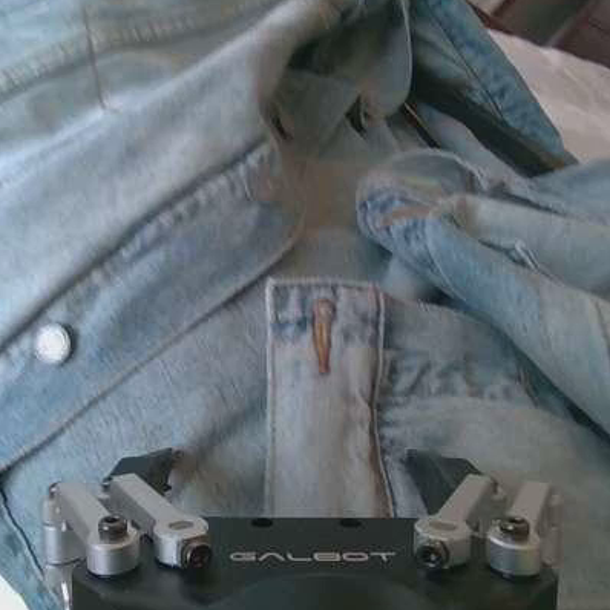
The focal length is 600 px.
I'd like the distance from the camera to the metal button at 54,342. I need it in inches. The depth is 9.1 in.
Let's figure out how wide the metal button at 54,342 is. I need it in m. I'd say 0.016 m.
